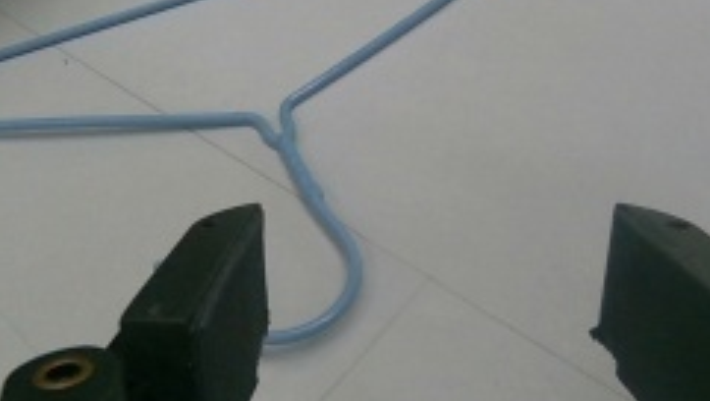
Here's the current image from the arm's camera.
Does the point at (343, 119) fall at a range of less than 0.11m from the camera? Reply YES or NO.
NO.

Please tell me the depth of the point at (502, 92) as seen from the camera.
~0.243m.

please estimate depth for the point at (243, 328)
~0.088m.

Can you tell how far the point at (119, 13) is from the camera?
~0.304m.

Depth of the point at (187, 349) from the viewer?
~0.070m.

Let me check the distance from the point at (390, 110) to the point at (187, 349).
~0.184m.

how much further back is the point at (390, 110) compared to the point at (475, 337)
~0.062m.

